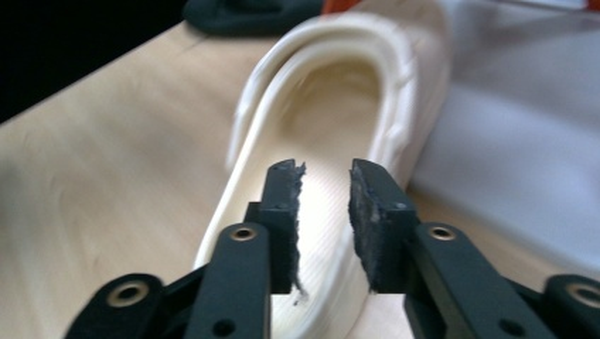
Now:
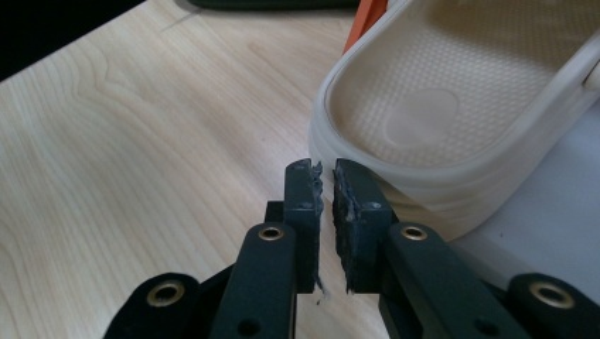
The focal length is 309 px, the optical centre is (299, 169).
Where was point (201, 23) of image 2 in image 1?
[208, 48]
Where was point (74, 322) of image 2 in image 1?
[137, 237]
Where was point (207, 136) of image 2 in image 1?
[219, 121]
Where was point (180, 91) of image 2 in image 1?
[196, 94]
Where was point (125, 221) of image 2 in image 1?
[165, 177]
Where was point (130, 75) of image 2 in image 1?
[156, 86]
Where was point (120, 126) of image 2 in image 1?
[153, 120]
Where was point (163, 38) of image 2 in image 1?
[179, 60]
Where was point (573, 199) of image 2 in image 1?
[449, 136]
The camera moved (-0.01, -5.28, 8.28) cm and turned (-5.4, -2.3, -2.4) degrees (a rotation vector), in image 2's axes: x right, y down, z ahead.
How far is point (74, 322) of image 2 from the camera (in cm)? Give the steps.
In image 1: (137, 237)
Lens distortion: small
With the camera's turn undone = (137, 237) rotated by (5.4, 2.3, 2.4) degrees = (153, 200)
Disparity in y = 200 - 322 = -122 px
Pixels from centre = 200 - 169 = 31 px
Depth = (focal length * move down - pixels from centre * move ahead) / disparity = (309 * (-5.28) - 31 * 8.28) / (-122) = (-1631.52 - 256.68) / (-122) = -1888.2 / (-122) = 15.5 cm
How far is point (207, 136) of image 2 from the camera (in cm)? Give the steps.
In image 1: (219, 121)
Lens distortion: small
With the camera's turn undone = (219, 121) rotated by (5.4, 2.3, 2.4) degrees = (233, 88)
Disparity in y = 88 - 136 = -48 px
Pixels from centre = 88 - 169 = -81 px
Depth = (focal length * move down - pixels from centre * move ahead) / disparity = (309 * (-5.28) - (-81) * 8.28) / (-48) = (-1631.52 - (-670.68)) / (-48) = -960.84 / (-48) = 20.0 cm
